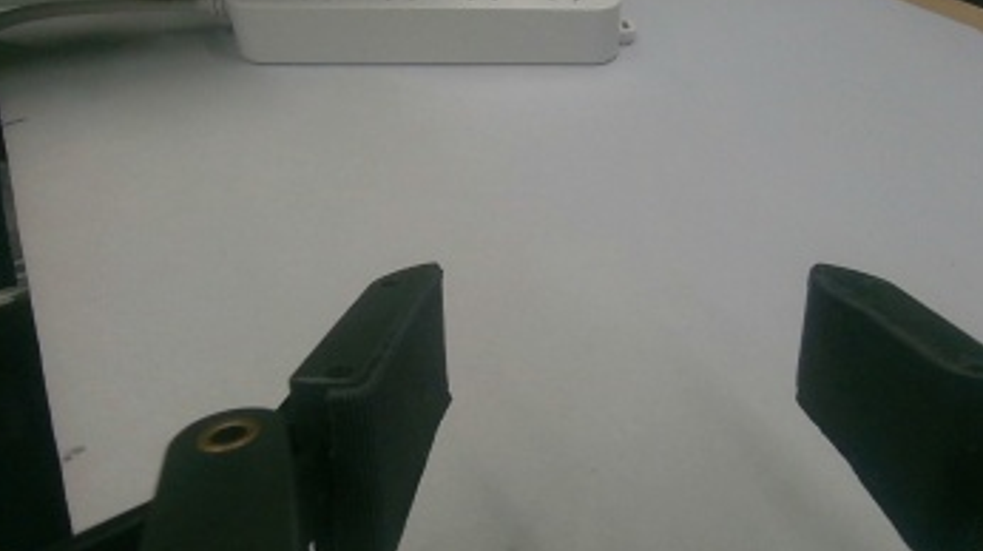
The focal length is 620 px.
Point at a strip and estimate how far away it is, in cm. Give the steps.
Pixel: (424, 12)
Endpoints: (225, 9), (620, 12)
Span in pixels = sqrt((620 - 225)**2 + (12 - 9)**2) = 395 px
True span ~ 19.8 cm
Distance from the camera = focal length * true span / span in pixels = 620 * 19.8 / 395 = 31.1 cm
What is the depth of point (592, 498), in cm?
16.4
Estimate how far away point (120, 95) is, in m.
0.292
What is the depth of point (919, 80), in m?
0.346
